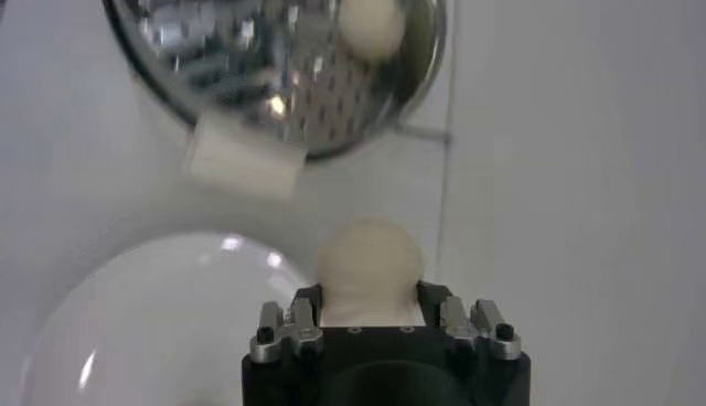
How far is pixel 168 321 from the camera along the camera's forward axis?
410 millimetres

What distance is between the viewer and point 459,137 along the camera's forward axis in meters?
0.634

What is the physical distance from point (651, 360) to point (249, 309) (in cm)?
92.4

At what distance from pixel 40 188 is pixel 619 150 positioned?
3.205 ft

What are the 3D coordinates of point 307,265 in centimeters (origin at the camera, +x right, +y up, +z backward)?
(-6.6, -7.6, -49.9)

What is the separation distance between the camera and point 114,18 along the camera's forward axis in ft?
0.910

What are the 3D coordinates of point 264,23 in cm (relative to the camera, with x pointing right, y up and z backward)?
(-8.9, 18.1, -35.2)

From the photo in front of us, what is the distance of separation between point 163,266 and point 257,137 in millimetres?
223

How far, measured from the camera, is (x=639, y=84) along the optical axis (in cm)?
78.1

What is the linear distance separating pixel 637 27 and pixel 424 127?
58.4cm

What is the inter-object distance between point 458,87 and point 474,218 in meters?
0.233

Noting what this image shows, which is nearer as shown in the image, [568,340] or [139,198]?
[139,198]

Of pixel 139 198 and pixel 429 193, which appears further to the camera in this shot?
pixel 429 193

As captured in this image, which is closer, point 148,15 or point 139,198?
point 148,15

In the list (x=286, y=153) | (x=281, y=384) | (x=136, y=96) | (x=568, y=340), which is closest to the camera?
(x=281, y=384)

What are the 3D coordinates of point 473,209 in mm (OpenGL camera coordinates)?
(210, 1, -645)

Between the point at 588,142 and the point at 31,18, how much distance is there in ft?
2.954

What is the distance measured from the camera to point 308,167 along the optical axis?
513 millimetres

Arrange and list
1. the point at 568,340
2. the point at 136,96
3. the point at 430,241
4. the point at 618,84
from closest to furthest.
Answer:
1. the point at 136,96
2. the point at 430,241
3. the point at 568,340
4. the point at 618,84

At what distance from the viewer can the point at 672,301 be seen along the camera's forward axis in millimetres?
789

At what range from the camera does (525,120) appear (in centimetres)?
66.7

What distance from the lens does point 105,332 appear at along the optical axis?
0.380 m

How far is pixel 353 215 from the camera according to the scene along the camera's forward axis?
0.538 meters
